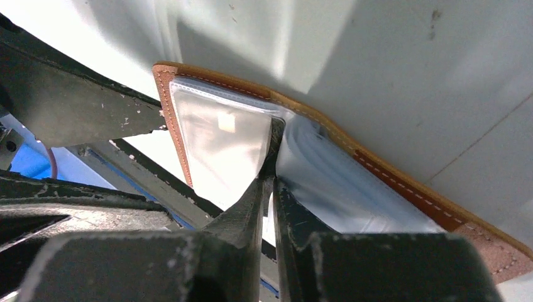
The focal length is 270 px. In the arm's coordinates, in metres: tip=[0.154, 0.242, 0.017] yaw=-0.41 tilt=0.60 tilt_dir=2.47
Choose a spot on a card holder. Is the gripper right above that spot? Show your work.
Card holder: pixel (508, 256)
Spot straight below the gripper: (273, 176)
Offset right in the picture ~ 0.103 m
Offset up in the picture ~ 0.019 m, after correcting for the viewing angle (in raw pixels, the point is below the landing spot)
Picture right, in the arm's axes = (cos(yaw), sin(yaw)) = (cos(-0.41), sin(-0.41)) = (0.917, -0.399)
Picture up, in the arm's axes = (-sin(yaw), cos(yaw)) = (0.399, 0.917)
Move = offset right * picture right + offset up * picture up = 0.103 * (0.917, -0.399) + 0.019 * (0.399, 0.917) = (0.102, -0.024) m
Goal = tip + move = (0.154, 0.242) + (0.102, -0.024) = (0.256, 0.218) m
Distance to move = sqrt(0.102**2 + (-0.024)**2) = 0.105 m
Lined up (within 0.02 m)? 0.105 >= 0.02, so no
